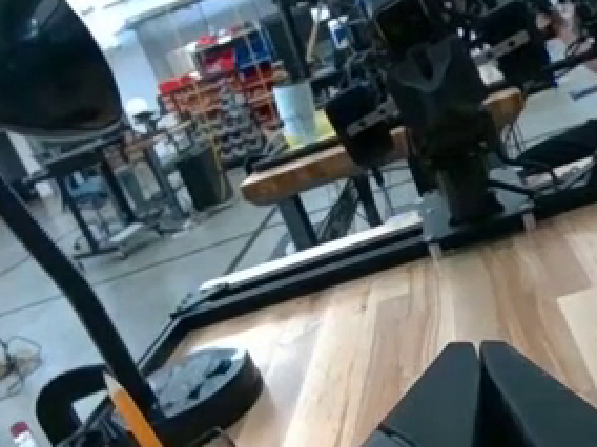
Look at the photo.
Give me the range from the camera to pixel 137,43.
573.6 cm.
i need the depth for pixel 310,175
185.5 cm.
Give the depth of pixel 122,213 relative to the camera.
591.9 cm.
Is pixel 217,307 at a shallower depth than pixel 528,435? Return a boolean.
False
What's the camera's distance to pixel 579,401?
7.4 cm.
